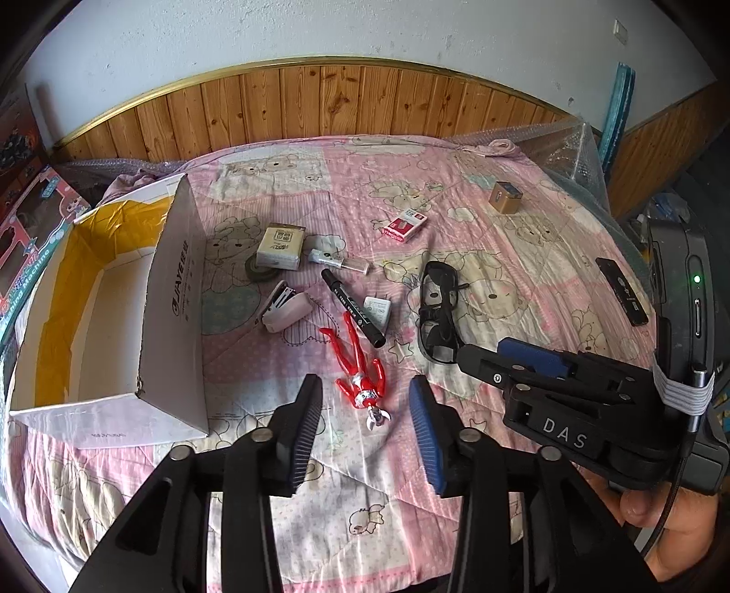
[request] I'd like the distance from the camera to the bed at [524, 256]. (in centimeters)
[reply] around 41.8 centimetres
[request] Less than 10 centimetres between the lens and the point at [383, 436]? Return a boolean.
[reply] false
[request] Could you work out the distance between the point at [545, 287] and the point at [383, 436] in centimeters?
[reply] around 33.9 centimetres
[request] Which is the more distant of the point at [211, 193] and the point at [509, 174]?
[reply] the point at [509, 174]
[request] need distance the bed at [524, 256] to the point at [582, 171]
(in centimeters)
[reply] around 71.2 centimetres
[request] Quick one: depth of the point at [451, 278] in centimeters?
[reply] around 34.2 centimetres
